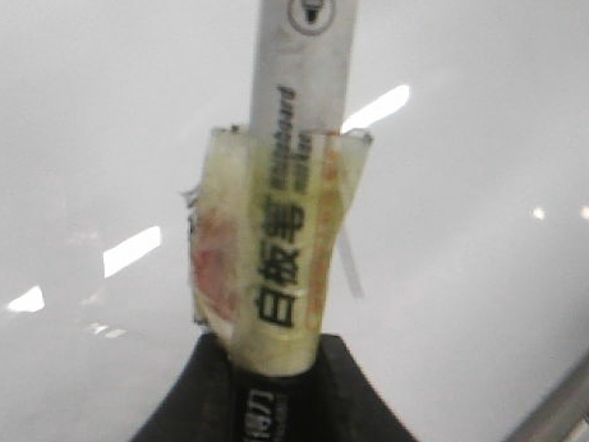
farther from camera: the spot at (395, 251) than the spot at (162, 428)?
a) No b) Yes
b

Which is at less depth: the spot at (141, 41) or the white marker at (297, 176)?
a) the spot at (141, 41) b) the white marker at (297, 176)
b

Check whether the distance from the camera to the spot at (166, 362) is below 6 inches.
a) No b) Yes
a

i need the depth for the spot at (470, 395)
a) 27.2 inches b) 119.6 inches c) 13.0 inches d) 57.1 inches
c

